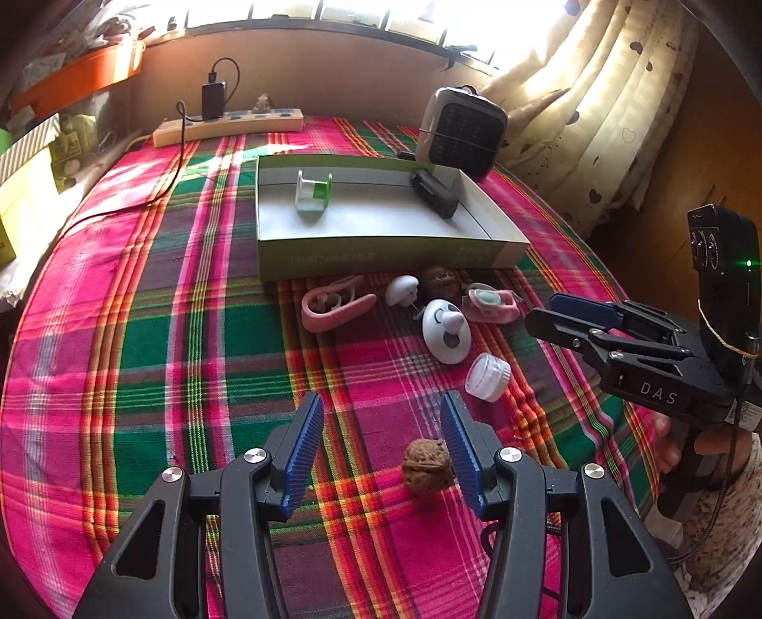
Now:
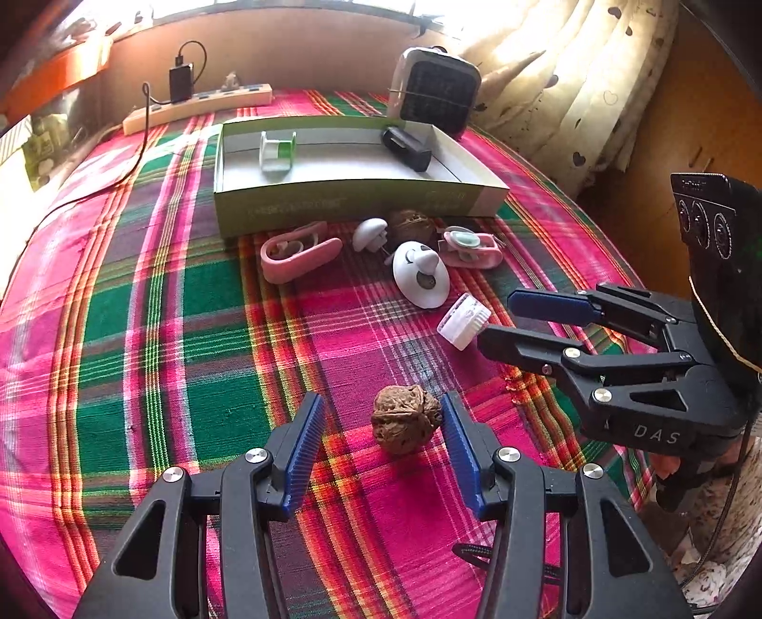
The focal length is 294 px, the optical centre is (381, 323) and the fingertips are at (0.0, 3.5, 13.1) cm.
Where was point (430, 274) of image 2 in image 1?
[455, 333]
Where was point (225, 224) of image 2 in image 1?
[266, 269]
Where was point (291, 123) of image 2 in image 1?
[325, 160]
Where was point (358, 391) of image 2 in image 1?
[387, 437]
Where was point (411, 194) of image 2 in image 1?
[440, 249]
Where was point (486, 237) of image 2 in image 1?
[505, 294]
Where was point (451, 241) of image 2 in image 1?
[474, 299]
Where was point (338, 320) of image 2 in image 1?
[371, 372]
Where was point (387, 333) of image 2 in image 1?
[414, 385]
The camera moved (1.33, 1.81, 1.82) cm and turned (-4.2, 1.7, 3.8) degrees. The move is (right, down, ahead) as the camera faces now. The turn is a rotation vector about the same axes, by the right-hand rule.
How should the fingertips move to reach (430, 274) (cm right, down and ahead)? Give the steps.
In image 1: (455, 333)
Lens distortion: small
Without the rotation = (455, 333) rotated by (4.2, -1.7, -3.8) degrees = (446, 307)
Disparity in y = 307 − 274 = 33 px
Pixels from centre = 307 − 323 = -16 px
Depth = (focal length × move down − pixels from centre × move ahead) / disparity = (294 × 1.81 − (-16) × 1.82) / 33 = (532.14 − (-29.12)) / 33 = 561.26 / 33 = 17.0 cm
Right of the camera = (x − centre x) × depth / focal length = (430 − 381) × 17.0 / 294 = 2.8 cm
Down from the camera = (y − centre y) × depth / focal length = (274 − 323) × 17.0 / 294 = -2.8 cm
Offset = (right, down, depth) − fingertips = (2.8, -2.8, 17.0) − (0.0, 3.5, 13.1) = (2.8, -6.3, 3.9) cm
Is that point where the fingertips would close? no
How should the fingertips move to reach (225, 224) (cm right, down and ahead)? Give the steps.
In image 1: (266, 269)
Lens distortion: too large to triangulate
Depth ≈ 15.5 cm
Right of the camera ≈ -9.6 cm
Down from the camera ≈ -6.1 cm
Offset = (right, down, depth) − fingertips = (-9.6, -6.1, 15.5) − (0.0, 3.5, 13.1) = (-9.6, -9.6, 2.4) cm
Is that point where the fingertips would close? no
